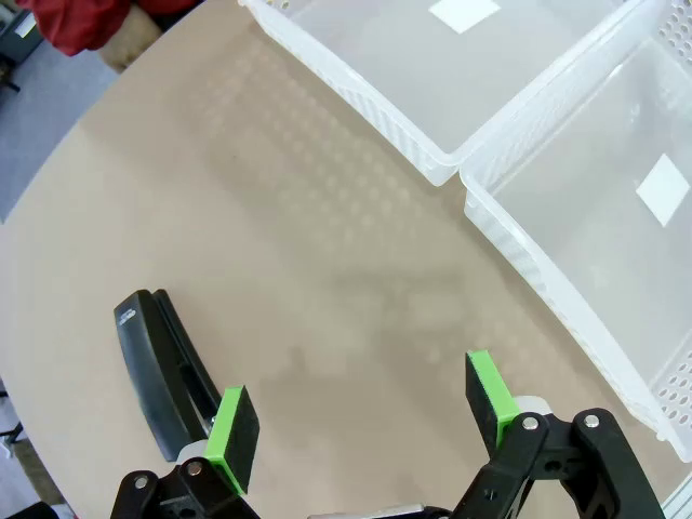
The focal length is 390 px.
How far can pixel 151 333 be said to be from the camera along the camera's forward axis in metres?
0.224

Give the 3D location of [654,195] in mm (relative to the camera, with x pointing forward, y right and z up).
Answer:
(222, 225, 52)

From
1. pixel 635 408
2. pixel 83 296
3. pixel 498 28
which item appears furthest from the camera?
pixel 83 296

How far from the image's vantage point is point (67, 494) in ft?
0.861

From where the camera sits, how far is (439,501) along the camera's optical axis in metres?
0.225

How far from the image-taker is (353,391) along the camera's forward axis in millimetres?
241

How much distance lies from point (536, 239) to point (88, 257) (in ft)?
1.124

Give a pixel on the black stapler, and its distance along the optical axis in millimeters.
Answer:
(157, 373), 211 millimeters

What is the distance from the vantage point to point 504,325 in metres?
0.232

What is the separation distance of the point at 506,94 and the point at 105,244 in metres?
0.328

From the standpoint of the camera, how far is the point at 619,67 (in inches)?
9.23

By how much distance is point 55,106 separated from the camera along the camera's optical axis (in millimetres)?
1373

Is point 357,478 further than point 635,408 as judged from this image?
Yes

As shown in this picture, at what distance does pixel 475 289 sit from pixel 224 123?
0.215 m

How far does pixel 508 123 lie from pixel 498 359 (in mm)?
141

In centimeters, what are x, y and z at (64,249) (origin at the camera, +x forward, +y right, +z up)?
(28.5, -25.1, 1.5)

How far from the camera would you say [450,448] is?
0.228m

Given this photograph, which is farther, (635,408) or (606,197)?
(606,197)
